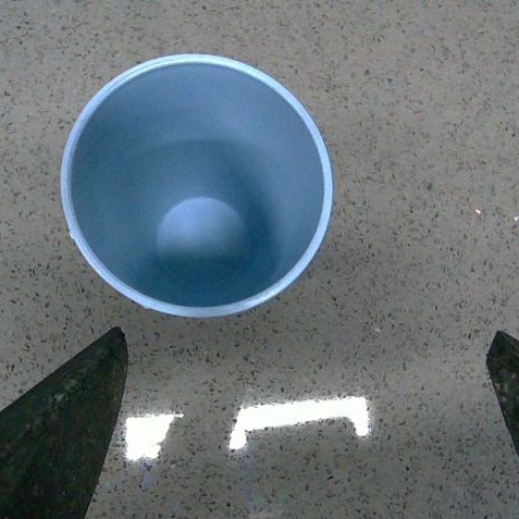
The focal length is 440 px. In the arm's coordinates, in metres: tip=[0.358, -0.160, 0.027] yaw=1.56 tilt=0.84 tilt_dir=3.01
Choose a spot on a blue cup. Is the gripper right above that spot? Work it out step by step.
Blue cup: at (198, 182)
Spot straight below the gripper: (247, 376)
Offset right in the image: about -0.030 m
Offset up in the image: about 0.090 m
Image right, in the arm's axes = (cos(yaw), sin(yaw)) = (cos(1.56), sin(1.56)) = (0.011, 1.000)
Image up, in the arm's axes = (-sin(yaw), cos(yaw)) = (-1.000, 0.011)
Move = offset right * image right + offset up * image up = -0.030 * (0.011, 1.000) + 0.090 * (-1.000, 0.011) = (-0.090, -0.029) m
New position = tip + move = (0.358, -0.160) + (-0.090, -0.029) = (0.268, -0.189) m
Length of the move = sqrt((-0.090)^2 + (-0.029)^2) = 0.095 m
Lined up (within 0.02 m)? 0.095 >= 0.02, so no
